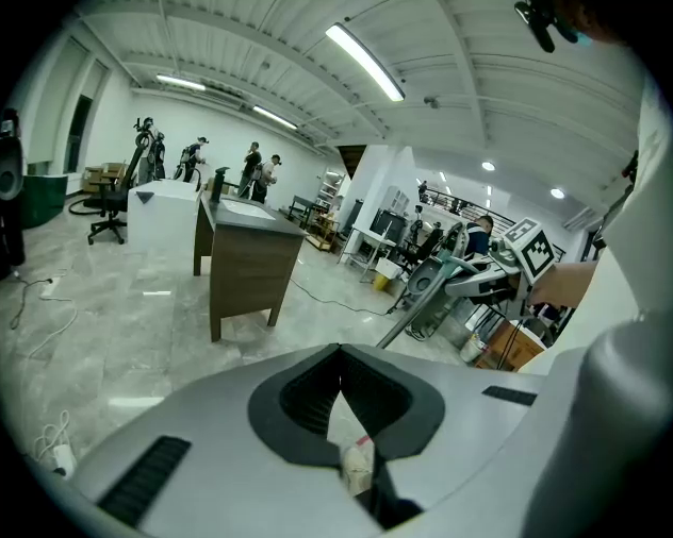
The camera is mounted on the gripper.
Let me know the depth of the spot at column 351, row 303. Give it in m. Number only.
Answer:
1.88
Let me know the depth of the spot at column 271, row 255. Give it in m. Number only.
Answer:
0.78
Let me know the depth of the spot at column 355, row 256. Give it in m. Number only.
Answer:
3.07
Let me know the depth of the spot at column 359, row 274. Give it in m. Number only.
Answer:
2.92
Let me know the depth of the spot at column 397, row 128. Give it in m. Number only.
Answer:
2.39
Let me know the depth of the spot at column 304, row 266. Give it in m. Number only.
Answer:
2.28
